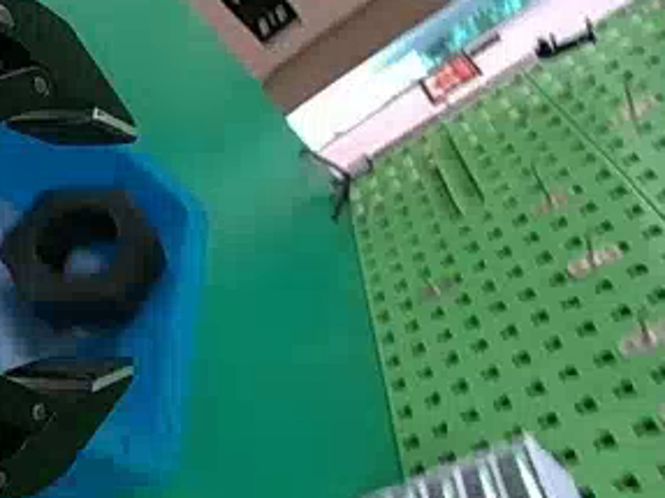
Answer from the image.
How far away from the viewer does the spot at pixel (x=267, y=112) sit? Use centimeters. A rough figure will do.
It's roughly 111 centimeters from the lens.

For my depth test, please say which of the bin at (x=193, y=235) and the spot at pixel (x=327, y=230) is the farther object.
The spot at pixel (x=327, y=230) is more distant.

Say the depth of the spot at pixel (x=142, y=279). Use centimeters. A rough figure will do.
About 35 centimeters from the camera.

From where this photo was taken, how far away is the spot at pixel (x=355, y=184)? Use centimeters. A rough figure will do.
125 centimeters.

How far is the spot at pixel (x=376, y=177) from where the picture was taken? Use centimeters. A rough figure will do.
It's 121 centimeters away.

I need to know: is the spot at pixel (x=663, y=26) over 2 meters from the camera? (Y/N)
N

